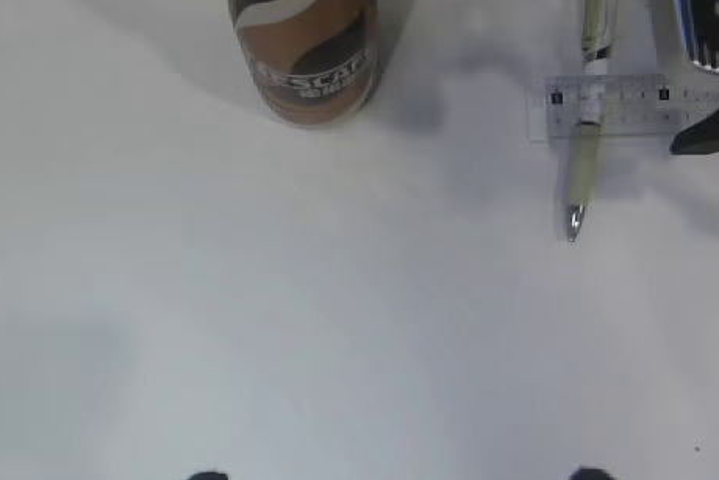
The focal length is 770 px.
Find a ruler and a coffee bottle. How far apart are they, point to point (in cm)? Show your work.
Ruler: pixel (643, 107), depth ≈ 36.6 cm
Coffee bottle: pixel (307, 27), depth ≈ 27.0 cm
Difference across the image ≈ 15.0 cm
Depth difference = 36.6 - 27.0 = 9.6 cm
Total distance = √(difference across the image² + depth difference²) = √(15.0² + 9.6²) = 17.8 cm
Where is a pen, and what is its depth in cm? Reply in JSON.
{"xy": [591, 114], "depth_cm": 35.9}
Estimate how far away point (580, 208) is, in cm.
35.8
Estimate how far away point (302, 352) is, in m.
0.356
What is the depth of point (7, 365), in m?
0.353
